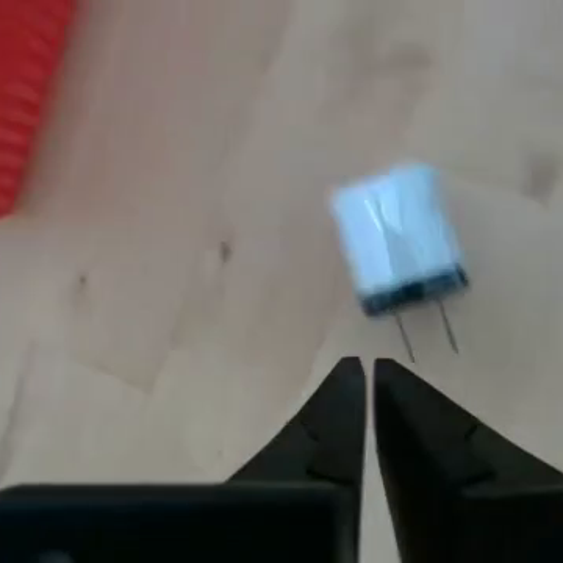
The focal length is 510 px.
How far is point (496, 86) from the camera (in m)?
0.14
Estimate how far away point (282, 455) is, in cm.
6.5
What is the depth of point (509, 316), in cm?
14.9
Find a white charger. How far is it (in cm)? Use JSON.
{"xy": [401, 240], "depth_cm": 12.7}
